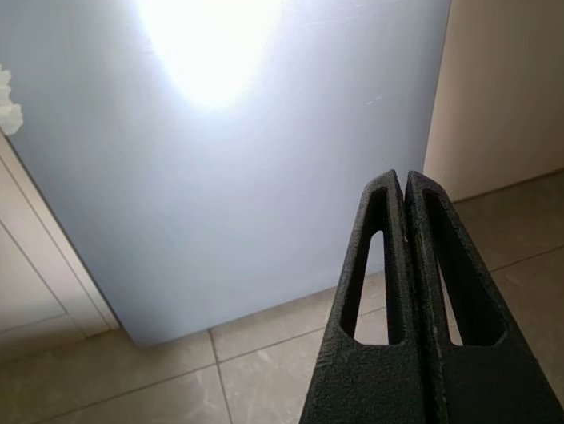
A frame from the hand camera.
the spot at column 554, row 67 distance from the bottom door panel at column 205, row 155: 727 millimeters
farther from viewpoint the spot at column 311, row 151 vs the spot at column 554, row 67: the spot at column 554, row 67
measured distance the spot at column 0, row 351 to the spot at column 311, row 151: 763 millimeters
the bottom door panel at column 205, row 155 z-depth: 811 millimeters
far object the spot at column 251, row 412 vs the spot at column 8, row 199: the spot at column 251, row 412
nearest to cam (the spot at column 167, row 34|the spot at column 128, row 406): the spot at column 167, row 34
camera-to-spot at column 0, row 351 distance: 1142 millimeters
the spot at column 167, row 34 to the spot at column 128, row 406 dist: 747 millimeters
